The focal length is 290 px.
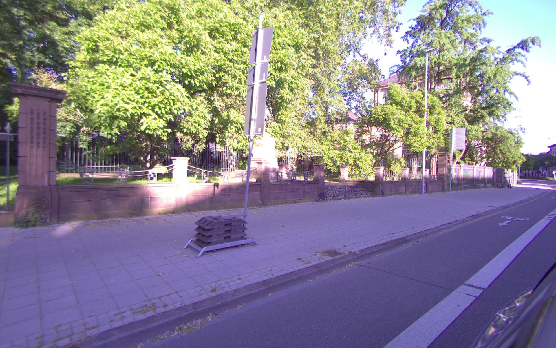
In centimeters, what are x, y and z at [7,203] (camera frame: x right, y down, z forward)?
(-568, 67, 611)

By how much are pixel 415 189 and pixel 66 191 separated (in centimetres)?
1745

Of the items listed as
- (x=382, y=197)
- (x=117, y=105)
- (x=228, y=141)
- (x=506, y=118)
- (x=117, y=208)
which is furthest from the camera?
(x=506, y=118)

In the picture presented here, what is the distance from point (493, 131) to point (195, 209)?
3524cm

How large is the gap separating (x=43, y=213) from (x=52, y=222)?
236 millimetres

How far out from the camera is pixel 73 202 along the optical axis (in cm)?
634

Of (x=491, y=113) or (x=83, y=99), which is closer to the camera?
(x=83, y=99)

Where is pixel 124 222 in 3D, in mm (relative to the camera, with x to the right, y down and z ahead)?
(-3318, 1107, 6361)

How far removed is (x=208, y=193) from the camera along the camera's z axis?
8446mm

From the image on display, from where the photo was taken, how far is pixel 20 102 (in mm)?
5595

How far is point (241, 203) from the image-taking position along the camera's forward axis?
925 centimetres

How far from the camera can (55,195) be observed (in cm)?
605

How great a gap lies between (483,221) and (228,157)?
23631mm

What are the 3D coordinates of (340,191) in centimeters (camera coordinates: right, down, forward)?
(319, 97, 1384)

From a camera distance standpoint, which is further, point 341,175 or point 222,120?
point 341,175

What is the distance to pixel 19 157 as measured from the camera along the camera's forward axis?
5.63m

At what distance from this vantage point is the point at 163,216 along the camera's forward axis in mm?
7283

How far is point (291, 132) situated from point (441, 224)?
2256cm

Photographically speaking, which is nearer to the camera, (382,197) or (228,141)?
(228,141)

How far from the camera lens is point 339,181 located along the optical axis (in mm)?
16935

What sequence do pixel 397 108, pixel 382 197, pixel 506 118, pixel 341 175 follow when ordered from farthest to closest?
pixel 506 118 > pixel 397 108 > pixel 341 175 > pixel 382 197

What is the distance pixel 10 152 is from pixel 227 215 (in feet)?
15.5

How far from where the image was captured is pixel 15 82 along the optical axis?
5.48m
